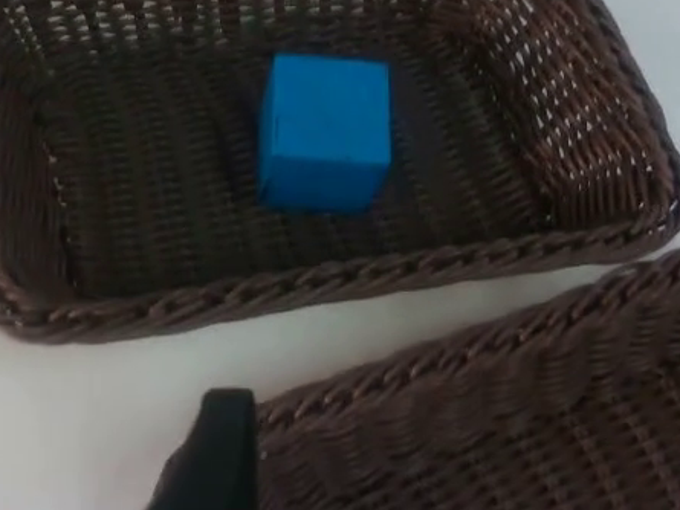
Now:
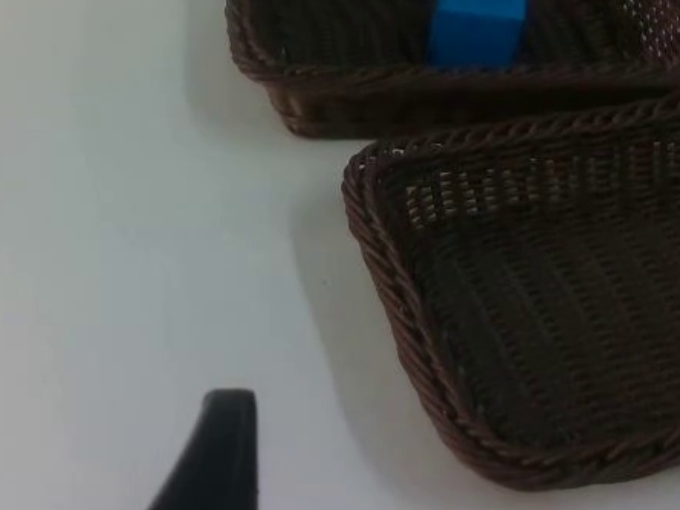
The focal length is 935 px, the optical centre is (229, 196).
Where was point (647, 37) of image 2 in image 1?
[544, 123]
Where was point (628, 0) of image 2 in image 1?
[516, 58]
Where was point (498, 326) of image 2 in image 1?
out of view
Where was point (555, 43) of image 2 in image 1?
[425, 130]
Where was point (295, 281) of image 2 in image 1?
out of view
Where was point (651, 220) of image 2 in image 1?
[567, 436]
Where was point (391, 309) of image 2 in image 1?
out of view
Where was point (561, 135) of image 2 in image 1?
[456, 375]
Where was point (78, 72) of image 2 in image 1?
out of view
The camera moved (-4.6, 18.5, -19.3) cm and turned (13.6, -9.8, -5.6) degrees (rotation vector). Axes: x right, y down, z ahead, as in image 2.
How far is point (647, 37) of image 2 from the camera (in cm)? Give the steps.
Match in image 1: (544, 123)
Lens distortion: small
Without the rotation = (544, 123) rotated by (-13.6, 9.8, 5.6) degrees = (736, 392)
Parallax in y = 392 - 37 = 355 px
Pixels from centre = 392 - 196 = 196 px
Depth = (focal length * move down - pixels from centre * move ahead) / parallax = (935 * 18.5 - 196 * (-19.3)) / 355 = (17297.5 - (-3782.8)) / 355 = 21080.3 / 355 = 59.4 cm
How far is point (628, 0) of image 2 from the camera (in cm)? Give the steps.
Match in image 1: (516, 58)
Lens distortion: small
Without the rotation = (516, 58) rotated by (-13.6, 9.8, 5.6) degrees = (704, 318)
Parallax in y = 318 - 0 = 318 px
Pixels from centre = 318 - 196 = 122 px
Depth = (focal length * move down - pixels from centre * move ahead) / parallax = (935 * 18.5 - 122 * (-19.3)) / 318 = (17297.5 - (-2354.6)) / 318 = 19652.1 / 318 = 61.8 cm
